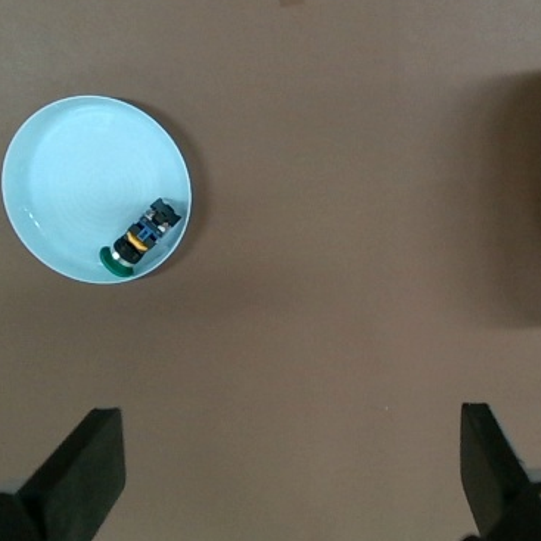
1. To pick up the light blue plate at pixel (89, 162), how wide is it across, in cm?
18.2 cm wide.
